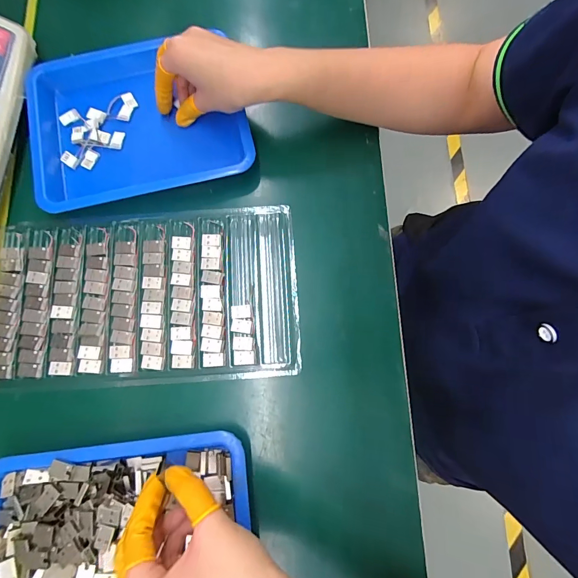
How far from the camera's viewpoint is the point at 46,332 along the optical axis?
0.336 metres

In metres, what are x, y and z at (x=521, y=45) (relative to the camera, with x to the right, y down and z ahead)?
(0.172, -0.180, 0.262)

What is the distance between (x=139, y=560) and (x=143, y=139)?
1.204ft

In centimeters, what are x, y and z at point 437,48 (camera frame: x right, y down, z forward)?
(13.5, -21.9, 32.2)

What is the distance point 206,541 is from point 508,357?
0.217m

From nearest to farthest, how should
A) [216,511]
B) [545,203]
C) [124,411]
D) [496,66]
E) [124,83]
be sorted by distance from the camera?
1. [545,203]
2. [216,511]
3. [496,66]
4. [124,411]
5. [124,83]

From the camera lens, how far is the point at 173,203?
0.366 meters

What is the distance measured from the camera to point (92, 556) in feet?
0.899

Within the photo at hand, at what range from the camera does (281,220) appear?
358 millimetres

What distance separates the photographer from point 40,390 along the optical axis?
327 millimetres

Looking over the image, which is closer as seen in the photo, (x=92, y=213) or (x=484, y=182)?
(x=92, y=213)

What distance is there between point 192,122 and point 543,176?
0.319m

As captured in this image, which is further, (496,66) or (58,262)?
(58,262)

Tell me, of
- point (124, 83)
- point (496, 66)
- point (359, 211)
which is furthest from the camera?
point (124, 83)

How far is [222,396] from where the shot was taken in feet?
1.087

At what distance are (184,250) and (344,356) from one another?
0.185 m

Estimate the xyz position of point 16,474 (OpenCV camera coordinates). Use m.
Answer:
(-0.226, 0.154, 0.298)

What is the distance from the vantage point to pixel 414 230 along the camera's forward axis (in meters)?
0.527

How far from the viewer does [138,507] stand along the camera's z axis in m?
0.239

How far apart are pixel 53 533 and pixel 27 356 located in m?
0.150

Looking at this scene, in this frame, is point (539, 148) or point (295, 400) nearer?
point (539, 148)

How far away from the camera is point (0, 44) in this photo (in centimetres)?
35.8

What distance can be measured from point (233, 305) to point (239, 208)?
0.100 meters
